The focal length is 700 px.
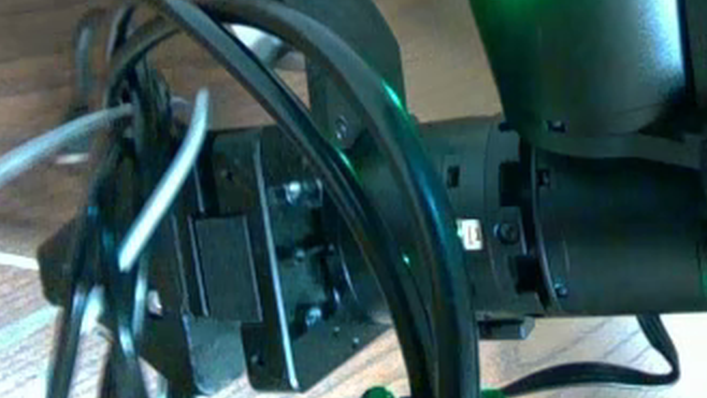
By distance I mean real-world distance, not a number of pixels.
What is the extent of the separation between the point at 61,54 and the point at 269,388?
0.646ft

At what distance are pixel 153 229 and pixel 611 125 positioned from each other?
11.2cm

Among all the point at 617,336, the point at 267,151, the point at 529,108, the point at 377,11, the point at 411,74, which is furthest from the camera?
the point at 617,336

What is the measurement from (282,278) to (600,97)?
8.7 cm

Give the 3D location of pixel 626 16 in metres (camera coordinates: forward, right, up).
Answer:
(0.111, 0.046, 0.031)

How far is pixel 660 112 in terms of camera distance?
0.396 ft

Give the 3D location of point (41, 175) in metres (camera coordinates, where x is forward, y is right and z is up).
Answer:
(0.301, -0.125, 0.010)

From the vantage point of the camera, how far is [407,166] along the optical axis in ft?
0.283

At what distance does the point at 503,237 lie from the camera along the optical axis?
0.163 meters

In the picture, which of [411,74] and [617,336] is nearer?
[411,74]

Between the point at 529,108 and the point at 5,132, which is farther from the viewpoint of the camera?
the point at 5,132

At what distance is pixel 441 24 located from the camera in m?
0.403

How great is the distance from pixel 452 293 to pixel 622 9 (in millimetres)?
60

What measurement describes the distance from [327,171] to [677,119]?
0.067 meters

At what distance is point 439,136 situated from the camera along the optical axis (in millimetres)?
179

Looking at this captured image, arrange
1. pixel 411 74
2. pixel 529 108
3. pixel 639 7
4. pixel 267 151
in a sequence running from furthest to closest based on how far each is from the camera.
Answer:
pixel 411 74, pixel 267 151, pixel 529 108, pixel 639 7

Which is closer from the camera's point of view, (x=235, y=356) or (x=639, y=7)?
(x=639, y=7)

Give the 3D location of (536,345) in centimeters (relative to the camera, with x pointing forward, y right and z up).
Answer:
(42.5, 11.4, -9.1)

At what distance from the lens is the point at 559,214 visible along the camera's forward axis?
156mm

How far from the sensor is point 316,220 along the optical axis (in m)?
0.182

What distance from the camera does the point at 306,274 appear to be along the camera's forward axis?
178mm

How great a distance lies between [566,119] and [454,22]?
0.960 feet

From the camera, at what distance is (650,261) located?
0.147 meters
